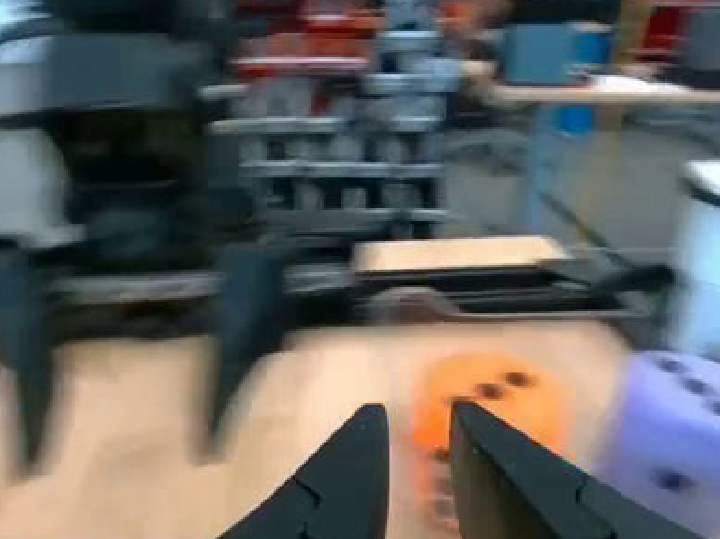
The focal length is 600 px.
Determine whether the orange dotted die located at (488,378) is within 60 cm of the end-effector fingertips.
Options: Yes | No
Yes
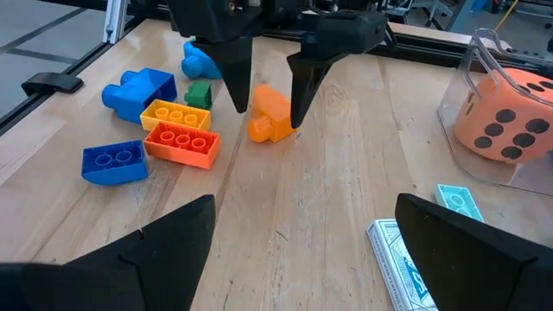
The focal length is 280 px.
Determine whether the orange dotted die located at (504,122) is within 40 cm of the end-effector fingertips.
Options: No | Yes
Yes
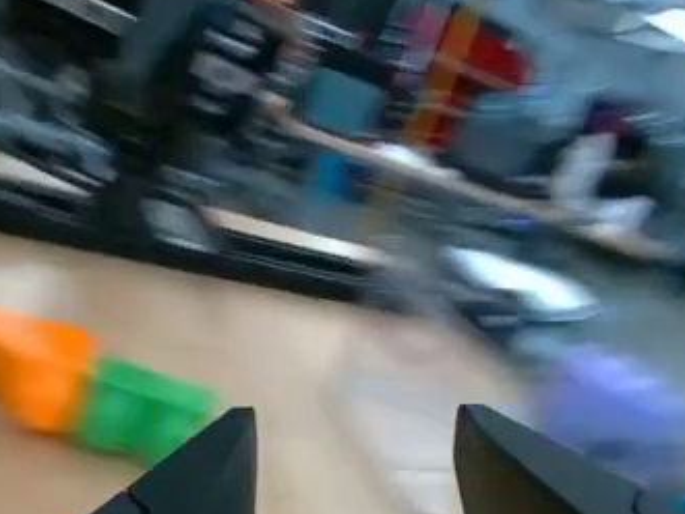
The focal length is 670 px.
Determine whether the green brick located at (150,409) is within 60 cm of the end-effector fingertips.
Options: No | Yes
Yes
